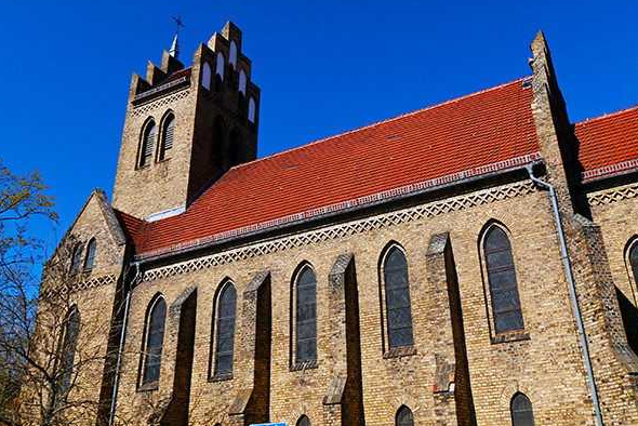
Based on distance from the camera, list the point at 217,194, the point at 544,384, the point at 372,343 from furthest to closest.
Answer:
the point at 217,194
the point at 372,343
the point at 544,384

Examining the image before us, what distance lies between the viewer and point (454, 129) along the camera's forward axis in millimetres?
20475

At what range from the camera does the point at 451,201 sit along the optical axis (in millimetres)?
17413

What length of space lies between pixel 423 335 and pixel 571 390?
4105mm

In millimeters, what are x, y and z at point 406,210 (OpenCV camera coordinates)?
(2707, -82, 18118)

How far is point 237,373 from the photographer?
19.3 m

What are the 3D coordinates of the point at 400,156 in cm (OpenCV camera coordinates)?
(292, -200, 2076)

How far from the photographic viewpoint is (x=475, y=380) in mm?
15412

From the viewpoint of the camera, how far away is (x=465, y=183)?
1710 centimetres

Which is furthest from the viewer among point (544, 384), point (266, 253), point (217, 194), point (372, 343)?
point (217, 194)

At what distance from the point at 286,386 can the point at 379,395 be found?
10.4 feet

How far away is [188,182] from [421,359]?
49.1 feet

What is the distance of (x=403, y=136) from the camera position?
22083 mm

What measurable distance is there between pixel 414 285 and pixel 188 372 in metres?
8.64

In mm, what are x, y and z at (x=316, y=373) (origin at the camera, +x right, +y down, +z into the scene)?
(-18, 4735, 17961)

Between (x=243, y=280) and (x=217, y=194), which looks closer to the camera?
(x=243, y=280)

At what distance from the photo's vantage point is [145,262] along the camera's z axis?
23.5 m

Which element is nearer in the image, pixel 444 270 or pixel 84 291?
pixel 444 270

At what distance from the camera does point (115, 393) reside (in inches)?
861

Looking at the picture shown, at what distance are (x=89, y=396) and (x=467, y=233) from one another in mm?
14334

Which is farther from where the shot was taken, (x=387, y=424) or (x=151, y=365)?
(x=151, y=365)

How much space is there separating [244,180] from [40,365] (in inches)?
418

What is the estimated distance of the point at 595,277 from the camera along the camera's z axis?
45.5 feet
